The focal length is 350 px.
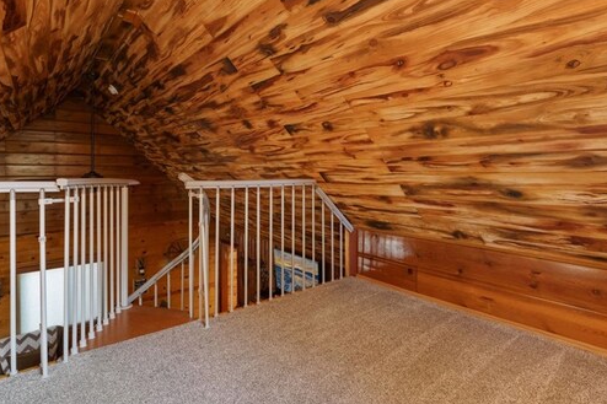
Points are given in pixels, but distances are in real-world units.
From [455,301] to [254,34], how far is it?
225 centimetres

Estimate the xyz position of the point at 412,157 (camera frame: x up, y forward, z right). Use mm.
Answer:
(263, 2006, 647)

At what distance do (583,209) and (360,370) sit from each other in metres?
1.37

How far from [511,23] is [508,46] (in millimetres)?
83

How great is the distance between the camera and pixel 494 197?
190cm

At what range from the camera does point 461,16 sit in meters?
1.18

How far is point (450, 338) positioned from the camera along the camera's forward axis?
2113mm

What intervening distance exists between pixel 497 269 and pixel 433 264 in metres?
0.49

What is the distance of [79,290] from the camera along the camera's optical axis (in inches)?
91.8

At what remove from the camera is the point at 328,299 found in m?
2.81

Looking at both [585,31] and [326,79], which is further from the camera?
[326,79]

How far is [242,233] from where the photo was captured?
5.59m

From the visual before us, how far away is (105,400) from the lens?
1657 mm

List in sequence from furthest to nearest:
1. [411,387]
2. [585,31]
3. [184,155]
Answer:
[184,155], [411,387], [585,31]

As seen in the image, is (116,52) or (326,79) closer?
(326,79)

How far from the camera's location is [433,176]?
2048mm

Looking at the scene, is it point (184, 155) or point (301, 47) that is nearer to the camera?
point (301, 47)

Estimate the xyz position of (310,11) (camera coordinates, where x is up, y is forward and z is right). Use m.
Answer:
(0.86, 1.53, 0.03)

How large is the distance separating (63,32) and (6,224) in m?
3.46

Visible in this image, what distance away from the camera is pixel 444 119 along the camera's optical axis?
164cm

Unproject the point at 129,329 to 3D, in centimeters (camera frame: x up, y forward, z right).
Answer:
(-82, 248, -111)

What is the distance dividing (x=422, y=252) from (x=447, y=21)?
75.6 inches

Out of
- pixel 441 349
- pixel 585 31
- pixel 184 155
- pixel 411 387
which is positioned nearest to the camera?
pixel 585 31
